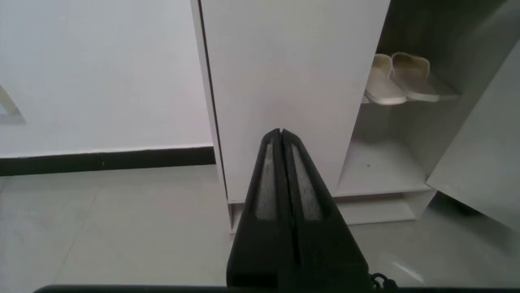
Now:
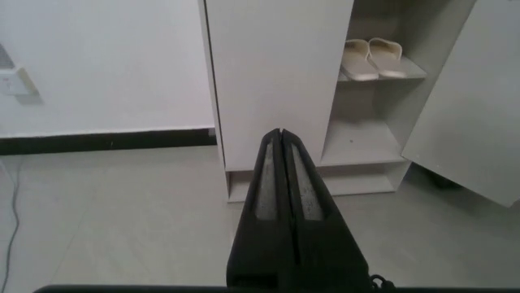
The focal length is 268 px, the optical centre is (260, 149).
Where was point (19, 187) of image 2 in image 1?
[0, 214]
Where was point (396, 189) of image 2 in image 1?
[417, 218]
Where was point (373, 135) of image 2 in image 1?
[393, 159]
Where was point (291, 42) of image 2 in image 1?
[306, 65]
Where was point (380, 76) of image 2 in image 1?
[408, 100]
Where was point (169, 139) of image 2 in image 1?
[165, 159]
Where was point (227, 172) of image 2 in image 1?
[229, 204]
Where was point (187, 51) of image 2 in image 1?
[184, 66]
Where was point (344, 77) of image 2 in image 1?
[365, 99]
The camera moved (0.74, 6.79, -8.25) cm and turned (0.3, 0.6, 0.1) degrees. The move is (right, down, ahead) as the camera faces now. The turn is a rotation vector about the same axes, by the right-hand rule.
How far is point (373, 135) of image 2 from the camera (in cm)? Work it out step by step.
Match in image 1: (393, 159)
Lens distortion: small
With the camera's turn undone = (393, 159) rotated by (-0.3, -0.6, -0.1) degrees = (390, 160)
Parallax in y = 160 - 135 = 25 px
Pixels from centre = 160 - 149 = 11 px
Depth = (focal length * move down - pixels from centre * move ahead) / parallax = (268 * 6.79 - 11 * (-8.25)) / 25 = (1819.72 - (-90.75)) / 25 = 1910.47 / 25 = 76.4 cm
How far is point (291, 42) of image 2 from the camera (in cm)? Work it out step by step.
Match in image 1: (306, 65)
Lens distortion: small
With the camera's turn undone = (306, 65) rotated by (-0.3, -0.6, -0.1) degrees = (303, 67)
Parallax in y = 67 - 42 = 25 px
Pixels from centre = 67 - 149 = -82 px
Depth = (focal length * move down - pixels from centre * move ahead) / parallax = (268 * 6.79 - (-82) * (-8.25)) / 25 = (1819.72 - 676.5) / 25 = 1143.22 / 25 = 45.7 cm
